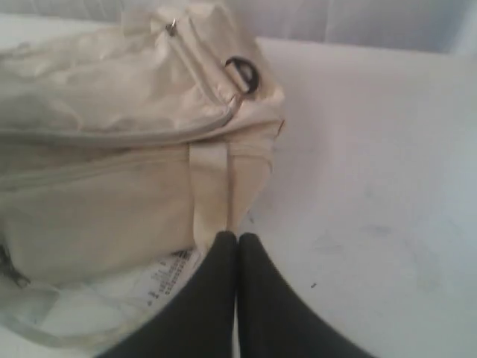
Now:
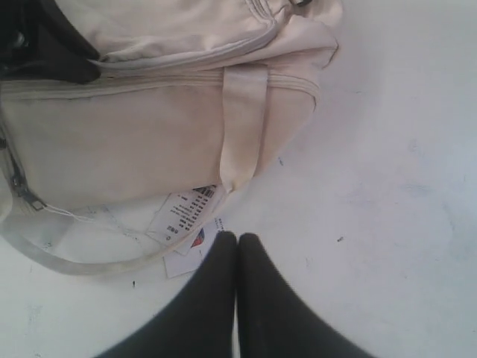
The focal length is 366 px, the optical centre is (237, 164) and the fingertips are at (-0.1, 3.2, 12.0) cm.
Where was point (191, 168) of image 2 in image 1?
[167, 234]
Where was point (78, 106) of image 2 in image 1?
[59, 189]
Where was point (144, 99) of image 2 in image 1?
[119, 174]
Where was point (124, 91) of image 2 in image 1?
[100, 168]
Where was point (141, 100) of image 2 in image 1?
[116, 175]
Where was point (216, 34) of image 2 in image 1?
[180, 118]
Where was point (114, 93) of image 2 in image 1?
[91, 171]
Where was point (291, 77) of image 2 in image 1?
[248, 147]
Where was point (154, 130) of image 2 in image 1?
[129, 201]
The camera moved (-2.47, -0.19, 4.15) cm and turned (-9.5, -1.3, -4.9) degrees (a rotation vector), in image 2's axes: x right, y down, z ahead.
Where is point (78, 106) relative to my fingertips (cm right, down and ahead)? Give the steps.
Same point in image 1: (59, 189)
Lens distortion: small
With the camera's turn undone = (59, 189) rotated by (9.5, 1.3, 4.9) degrees = (69, 113)
Parallax in x = 69 - 78 = -9 px, too small to triangulate
Depth by eye: about 30.6 cm
Right of the camera = (x - centre x) * depth / focal length = (78 - 237) * 30.6 / 366 = -13.3 cm
Down from the camera = (y - centre y) * depth / focal length = (106 - 164) * 30.6 / 366 = -4.8 cm
Offset = (right, down, depth) - fingertips = (-13.3, -4.8, 30.6) - (-0.1, 3.2, 12.0) = (-13.2, -8.0, 18.6) cm
Is that point where the fingertips would close? no
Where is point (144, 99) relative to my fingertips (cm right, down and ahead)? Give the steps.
Same point in image 1: (119, 174)
Lens distortion: small
With the camera's turn undone = (119, 174) rotated by (9.5, 1.3, 4.9) degrees = (129, 103)
Parallax in x = 129 - 144 = -15 px
Pixels from centre = 129 - 237 = -108 px
Depth = (focal length * move right - pixels from centre * move ahead) / parallax = (366 * (-2.47) - (-108) * 4.15) / (-15) = (-904.02 - (-448.2)) / (-15) = -455.82 / (-15) = 30.4 cm
Right of the camera = (x - centre x) * depth / focal length = (144 - 237) * 30.4 / 366 = -7.7 cm
Down from the camera = (y - centre y) * depth / focal length = (99 - 164) * 30.4 / 366 = -5.4 cm
Offset = (right, down, depth) - fingertips = (-7.7, -5.4, 30.4) - (-0.1, 3.2, 12.0) = (-7.6, -8.6, 18.4) cm
Is that point where the fingertips would close? no
